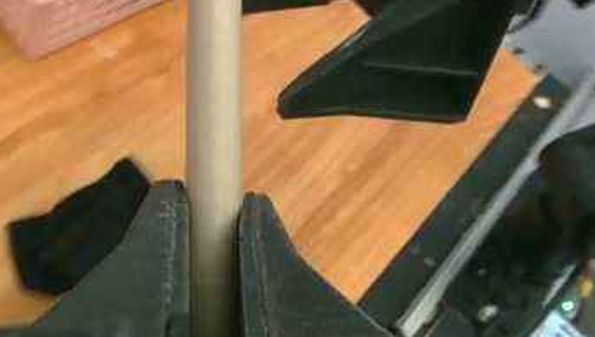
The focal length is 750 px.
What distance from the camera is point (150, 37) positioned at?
650 millimetres

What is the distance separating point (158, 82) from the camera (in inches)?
24.69

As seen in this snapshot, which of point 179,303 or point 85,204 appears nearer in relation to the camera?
point 179,303

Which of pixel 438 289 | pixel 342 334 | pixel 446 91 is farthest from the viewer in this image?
pixel 438 289

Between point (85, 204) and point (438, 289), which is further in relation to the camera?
point (438, 289)

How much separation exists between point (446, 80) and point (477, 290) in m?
0.366

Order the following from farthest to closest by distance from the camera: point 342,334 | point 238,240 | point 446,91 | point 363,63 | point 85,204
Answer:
point 85,204 → point 446,91 → point 363,63 → point 238,240 → point 342,334

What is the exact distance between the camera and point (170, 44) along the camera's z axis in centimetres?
65.4

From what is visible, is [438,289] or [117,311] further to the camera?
[438,289]

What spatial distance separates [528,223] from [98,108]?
365 mm

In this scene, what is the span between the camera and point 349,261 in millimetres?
610

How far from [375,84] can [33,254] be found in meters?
0.306

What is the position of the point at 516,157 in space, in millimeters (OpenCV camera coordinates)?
(213, -12, 759)

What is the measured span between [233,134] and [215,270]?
0.024 meters

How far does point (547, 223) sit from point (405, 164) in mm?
131

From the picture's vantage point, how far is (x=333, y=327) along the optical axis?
85 mm

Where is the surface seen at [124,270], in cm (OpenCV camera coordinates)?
(-2.3, 1.4, 10.0)

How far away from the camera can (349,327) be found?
85mm

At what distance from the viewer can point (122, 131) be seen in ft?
1.924

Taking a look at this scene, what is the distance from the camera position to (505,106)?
2.599ft

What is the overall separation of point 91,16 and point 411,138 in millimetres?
314

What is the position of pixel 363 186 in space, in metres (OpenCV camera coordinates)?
(0.055, 0.015, 0.658)

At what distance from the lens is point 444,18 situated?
0.942ft
